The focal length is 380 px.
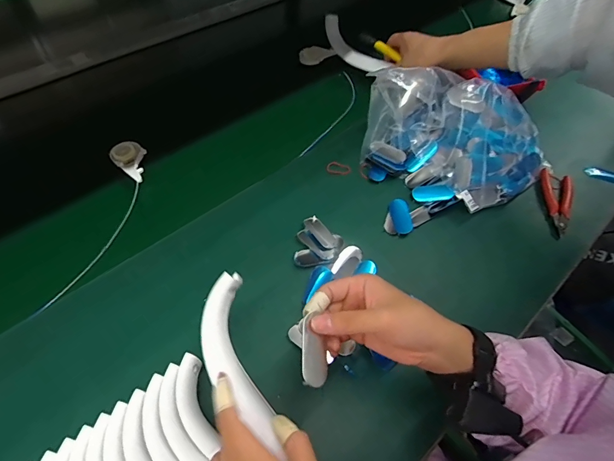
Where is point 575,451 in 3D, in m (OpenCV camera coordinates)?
(0.190, 0.157, 0.269)

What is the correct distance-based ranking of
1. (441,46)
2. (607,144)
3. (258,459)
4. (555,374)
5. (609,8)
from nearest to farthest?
(258,459), (555,374), (609,8), (441,46), (607,144)

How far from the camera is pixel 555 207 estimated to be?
57.1cm

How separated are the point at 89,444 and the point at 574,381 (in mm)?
443

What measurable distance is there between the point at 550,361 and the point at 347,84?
55.7 centimetres

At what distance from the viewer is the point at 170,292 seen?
0.528 m

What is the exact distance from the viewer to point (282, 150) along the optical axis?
732 mm

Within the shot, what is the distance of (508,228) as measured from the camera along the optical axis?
551 millimetres

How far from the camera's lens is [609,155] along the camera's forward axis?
666mm

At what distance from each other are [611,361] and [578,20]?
52.0 cm

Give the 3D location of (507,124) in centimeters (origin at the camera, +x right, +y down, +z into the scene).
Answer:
(29.0, -15.4, 55.1)

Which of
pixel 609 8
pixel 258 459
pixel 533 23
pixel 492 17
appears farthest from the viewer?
pixel 492 17

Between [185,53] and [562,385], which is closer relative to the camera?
[562,385]

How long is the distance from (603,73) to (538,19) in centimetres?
10.8

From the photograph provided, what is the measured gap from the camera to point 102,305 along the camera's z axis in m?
0.476

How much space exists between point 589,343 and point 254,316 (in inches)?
21.76

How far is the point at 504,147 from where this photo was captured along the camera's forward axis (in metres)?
0.548

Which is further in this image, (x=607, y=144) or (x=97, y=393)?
(x=607, y=144)

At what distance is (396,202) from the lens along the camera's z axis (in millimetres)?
554

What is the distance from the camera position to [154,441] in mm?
333

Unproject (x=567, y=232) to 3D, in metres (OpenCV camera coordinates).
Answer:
(0.374, 0.003, 0.546)

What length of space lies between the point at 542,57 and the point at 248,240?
1.595 feet

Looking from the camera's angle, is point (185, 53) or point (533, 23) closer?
point (533, 23)
